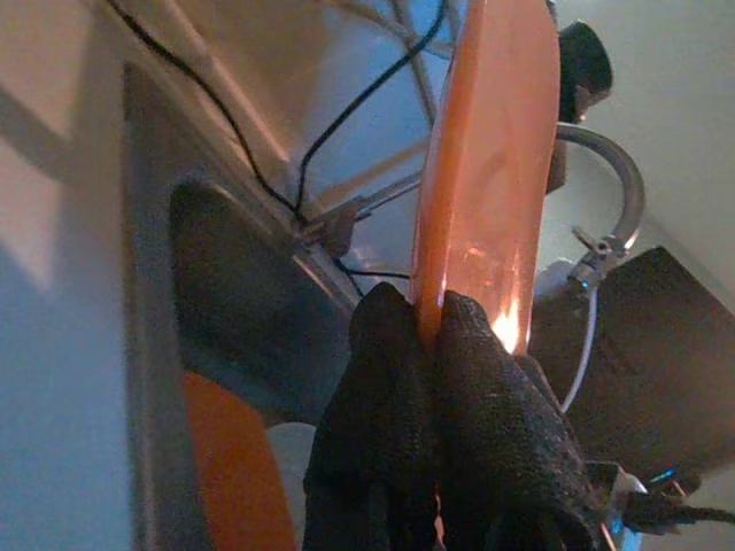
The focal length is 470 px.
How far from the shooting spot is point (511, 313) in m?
0.200

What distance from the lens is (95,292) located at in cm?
17.7

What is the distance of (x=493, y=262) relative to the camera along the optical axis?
0.182m

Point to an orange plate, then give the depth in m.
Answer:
(489, 194), 0.167 m

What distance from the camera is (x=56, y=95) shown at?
204mm

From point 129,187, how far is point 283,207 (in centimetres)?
27.4

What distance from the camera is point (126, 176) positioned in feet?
0.756

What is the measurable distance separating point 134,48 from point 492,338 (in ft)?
1.096

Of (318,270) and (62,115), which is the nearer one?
(62,115)

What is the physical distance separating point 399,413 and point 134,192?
0.217 meters

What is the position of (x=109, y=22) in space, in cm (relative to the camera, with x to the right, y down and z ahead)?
(-16.3, -16.1, 29.0)

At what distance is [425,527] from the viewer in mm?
61

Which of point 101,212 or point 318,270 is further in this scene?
point 318,270

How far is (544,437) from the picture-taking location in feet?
0.199

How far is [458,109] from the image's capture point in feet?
0.283

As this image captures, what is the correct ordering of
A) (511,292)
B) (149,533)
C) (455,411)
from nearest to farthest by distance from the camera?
(455,411), (149,533), (511,292)

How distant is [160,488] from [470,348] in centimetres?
14.2

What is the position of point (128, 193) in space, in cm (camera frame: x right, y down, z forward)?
(-11.7, -4.1, 22.5)
